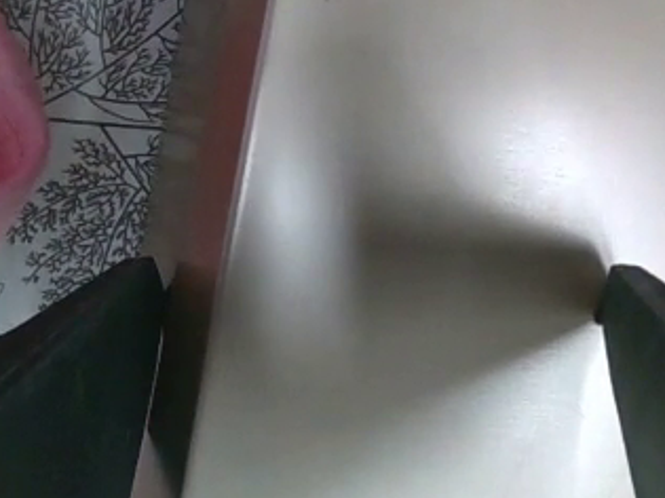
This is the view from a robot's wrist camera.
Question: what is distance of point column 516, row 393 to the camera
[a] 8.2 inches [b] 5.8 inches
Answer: b

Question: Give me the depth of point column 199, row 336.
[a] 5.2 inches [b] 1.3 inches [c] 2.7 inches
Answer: a

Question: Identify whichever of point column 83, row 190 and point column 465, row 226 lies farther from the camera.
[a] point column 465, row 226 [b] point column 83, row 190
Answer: b

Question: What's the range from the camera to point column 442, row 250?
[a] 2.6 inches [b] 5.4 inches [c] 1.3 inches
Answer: b

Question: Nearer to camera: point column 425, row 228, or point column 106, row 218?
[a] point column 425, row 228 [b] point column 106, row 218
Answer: a

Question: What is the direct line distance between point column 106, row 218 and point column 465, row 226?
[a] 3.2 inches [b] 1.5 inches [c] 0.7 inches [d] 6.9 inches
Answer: a

